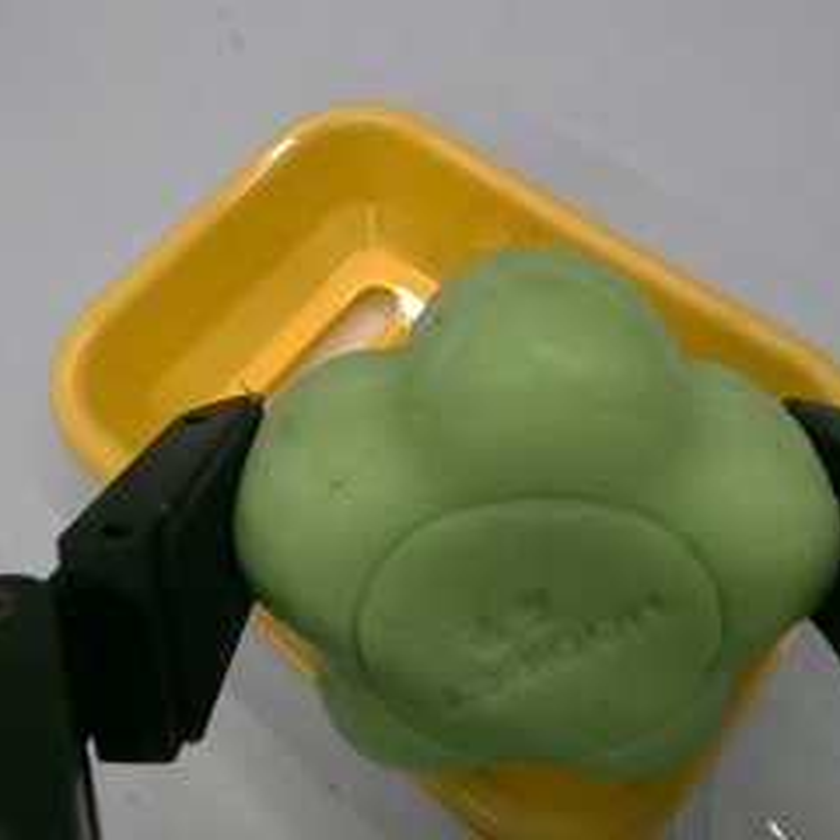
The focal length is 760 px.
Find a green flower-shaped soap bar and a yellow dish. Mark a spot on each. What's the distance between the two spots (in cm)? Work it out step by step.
Green flower-shaped soap bar: at (540, 526), depth ≈ 6.6 cm
Yellow dish: at (299, 271), depth ≈ 16.7 cm
Gap across the image ≈ 5.9 cm
Depth gap = 16.7 − 6.6 = 10.1 cm
Total distance = √(gap across the image² + depth gap²) = √(5.9² + 10.1²) = 11.7 cm
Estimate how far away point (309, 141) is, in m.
0.16
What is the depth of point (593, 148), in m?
0.19
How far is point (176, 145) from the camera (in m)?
0.20
